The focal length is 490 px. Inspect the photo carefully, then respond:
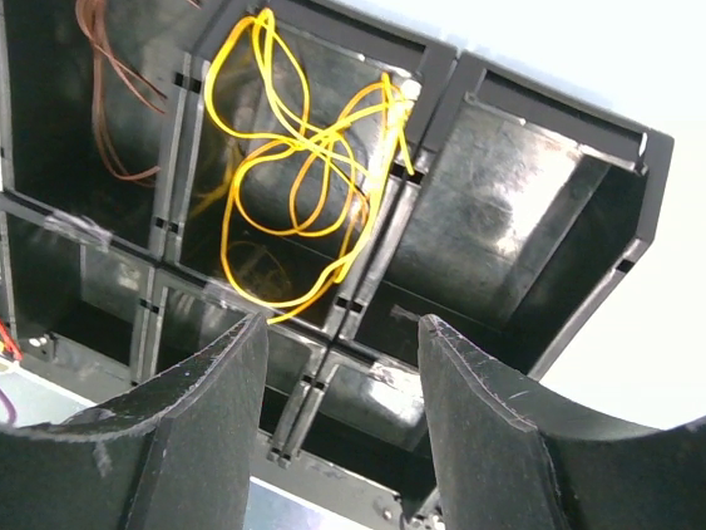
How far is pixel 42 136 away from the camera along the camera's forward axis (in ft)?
1.05

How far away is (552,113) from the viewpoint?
25.6cm

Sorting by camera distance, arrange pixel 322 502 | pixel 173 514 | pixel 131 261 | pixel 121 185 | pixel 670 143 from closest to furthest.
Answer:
1. pixel 173 514
2. pixel 670 143
3. pixel 131 261
4. pixel 121 185
5. pixel 322 502

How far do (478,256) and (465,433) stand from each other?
0.27 meters

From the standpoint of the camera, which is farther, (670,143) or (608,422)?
(670,143)

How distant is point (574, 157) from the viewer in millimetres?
297

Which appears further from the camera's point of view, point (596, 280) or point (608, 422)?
point (596, 280)

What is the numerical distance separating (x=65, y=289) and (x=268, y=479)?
281 millimetres

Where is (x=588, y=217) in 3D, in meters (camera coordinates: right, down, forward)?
(0.142, -0.028, 0.297)

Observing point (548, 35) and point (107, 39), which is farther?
point (107, 39)

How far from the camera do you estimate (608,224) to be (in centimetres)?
26.7

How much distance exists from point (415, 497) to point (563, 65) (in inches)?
13.06

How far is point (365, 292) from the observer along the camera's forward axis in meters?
0.29

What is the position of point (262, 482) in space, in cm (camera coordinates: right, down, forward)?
(-9.8, 23.6, 52.9)

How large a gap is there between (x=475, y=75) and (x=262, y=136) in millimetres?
136

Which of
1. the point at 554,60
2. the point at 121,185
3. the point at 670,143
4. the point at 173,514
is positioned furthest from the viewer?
the point at 121,185

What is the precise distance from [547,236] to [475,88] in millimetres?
121

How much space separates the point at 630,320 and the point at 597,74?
17.0 cm

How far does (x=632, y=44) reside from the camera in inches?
10.42

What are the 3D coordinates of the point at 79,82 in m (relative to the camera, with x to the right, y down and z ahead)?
(-0.190, -0.127, 0.334)

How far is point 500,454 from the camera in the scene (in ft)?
0.23

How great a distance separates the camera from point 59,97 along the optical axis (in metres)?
0.32

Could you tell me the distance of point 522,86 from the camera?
25.7cm
